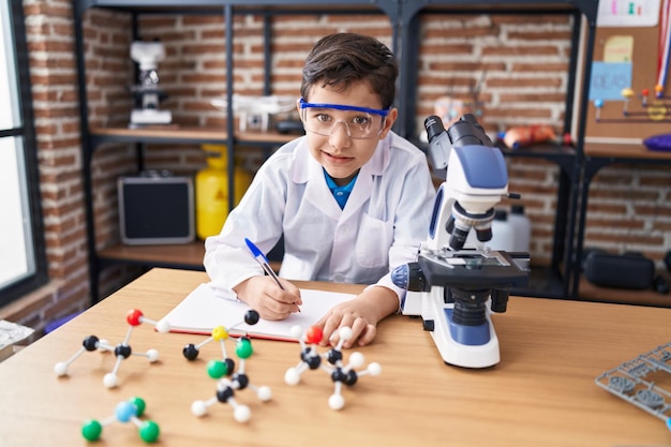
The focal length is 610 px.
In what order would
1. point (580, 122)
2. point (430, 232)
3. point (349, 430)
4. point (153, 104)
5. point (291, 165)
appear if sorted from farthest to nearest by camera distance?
point (153, 104) → point (580, 122) → point (291, 165) → point (430, 232) → point (349, 430)

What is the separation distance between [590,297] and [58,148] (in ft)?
7.47

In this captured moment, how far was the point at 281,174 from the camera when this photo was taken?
1.51 meters

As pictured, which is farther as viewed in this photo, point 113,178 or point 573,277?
point 113,178

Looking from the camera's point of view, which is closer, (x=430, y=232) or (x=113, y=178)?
(x=430, y=232)

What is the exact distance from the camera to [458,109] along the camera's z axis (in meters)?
2.58

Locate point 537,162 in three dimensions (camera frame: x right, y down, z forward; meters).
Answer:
(0.94, -0.28, 2.83)

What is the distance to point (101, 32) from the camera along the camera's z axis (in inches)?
110

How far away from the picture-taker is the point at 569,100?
2.73 meters

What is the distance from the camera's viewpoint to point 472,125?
3.54 ft

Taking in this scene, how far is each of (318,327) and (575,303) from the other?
58cm

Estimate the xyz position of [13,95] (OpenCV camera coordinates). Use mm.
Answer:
(-1283, -508, 2430)

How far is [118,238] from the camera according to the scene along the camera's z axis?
3041 mm

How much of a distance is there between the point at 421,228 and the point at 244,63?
1.83 m

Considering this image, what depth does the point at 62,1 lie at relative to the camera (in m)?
2.51

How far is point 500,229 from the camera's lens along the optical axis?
2.58 meters

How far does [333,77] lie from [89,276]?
78.5 inches

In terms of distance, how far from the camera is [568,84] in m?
2.72

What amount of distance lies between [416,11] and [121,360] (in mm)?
1810

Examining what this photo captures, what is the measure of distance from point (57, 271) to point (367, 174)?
1.71 meters

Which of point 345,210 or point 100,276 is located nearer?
point 345,210

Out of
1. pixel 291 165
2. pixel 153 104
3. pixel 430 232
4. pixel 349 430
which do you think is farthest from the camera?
pixel 153 104

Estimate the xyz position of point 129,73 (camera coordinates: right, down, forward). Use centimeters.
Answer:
(-103, -75, 305)
